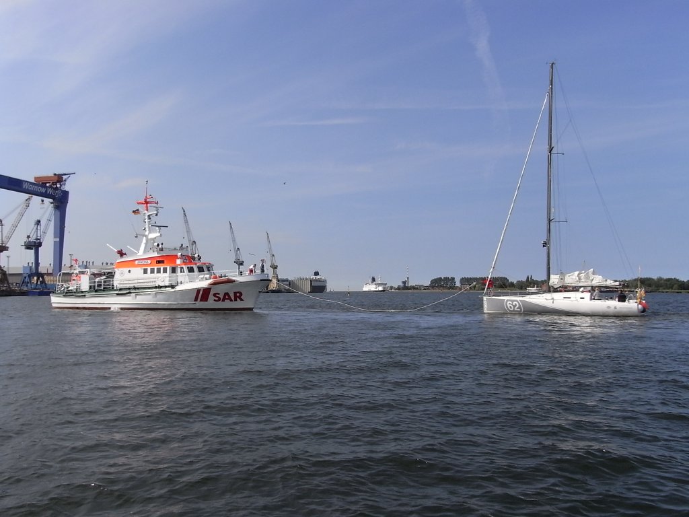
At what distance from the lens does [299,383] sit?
14.9 metres

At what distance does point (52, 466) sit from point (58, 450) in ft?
2.81

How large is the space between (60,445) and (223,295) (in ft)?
112

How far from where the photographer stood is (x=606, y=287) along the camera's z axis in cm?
3947

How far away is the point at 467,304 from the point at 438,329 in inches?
1693

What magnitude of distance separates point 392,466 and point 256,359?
38.0 ft

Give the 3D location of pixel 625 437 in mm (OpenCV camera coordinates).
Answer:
(5923, 3767, 10078)

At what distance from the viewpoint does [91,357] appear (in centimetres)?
1988

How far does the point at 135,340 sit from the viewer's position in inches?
994

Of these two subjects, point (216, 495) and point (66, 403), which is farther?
point (66, 403)

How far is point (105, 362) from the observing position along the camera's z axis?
1858cm

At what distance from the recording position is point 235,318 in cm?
3859

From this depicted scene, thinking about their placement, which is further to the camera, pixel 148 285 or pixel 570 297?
pixel 148 285

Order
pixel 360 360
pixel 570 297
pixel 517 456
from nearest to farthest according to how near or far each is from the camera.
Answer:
pixel 517 456
pixel 360 360
pixel 570 297

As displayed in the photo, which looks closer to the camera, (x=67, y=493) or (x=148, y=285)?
(x=67, y=493)

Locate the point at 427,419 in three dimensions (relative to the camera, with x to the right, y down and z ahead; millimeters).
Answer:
(1935, 3738, 11133)

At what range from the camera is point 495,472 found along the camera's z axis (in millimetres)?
8172

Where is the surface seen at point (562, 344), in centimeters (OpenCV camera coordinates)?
(1066, 419, 2334)

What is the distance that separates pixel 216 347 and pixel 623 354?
1814 cm

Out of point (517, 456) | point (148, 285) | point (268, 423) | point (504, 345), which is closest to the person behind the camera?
point (517, 456)

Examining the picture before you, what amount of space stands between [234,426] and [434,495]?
4.99 metres

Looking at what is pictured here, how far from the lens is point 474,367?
58.0 ft

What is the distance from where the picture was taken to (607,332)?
2848 centimetres
